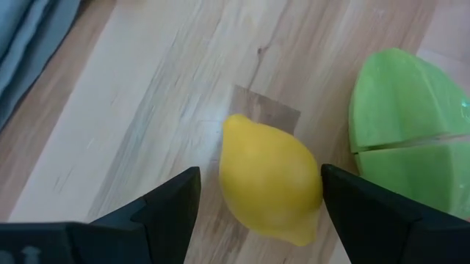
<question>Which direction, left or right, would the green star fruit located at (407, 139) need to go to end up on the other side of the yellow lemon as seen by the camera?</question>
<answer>left</answer>
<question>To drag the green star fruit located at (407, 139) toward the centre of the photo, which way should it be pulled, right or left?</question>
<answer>left</answer>
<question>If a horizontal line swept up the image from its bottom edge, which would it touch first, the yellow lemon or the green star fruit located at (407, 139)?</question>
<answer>the yellow lemon</answer>
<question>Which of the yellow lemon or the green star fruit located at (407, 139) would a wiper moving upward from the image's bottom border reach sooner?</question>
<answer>the yellow lemon</answer>
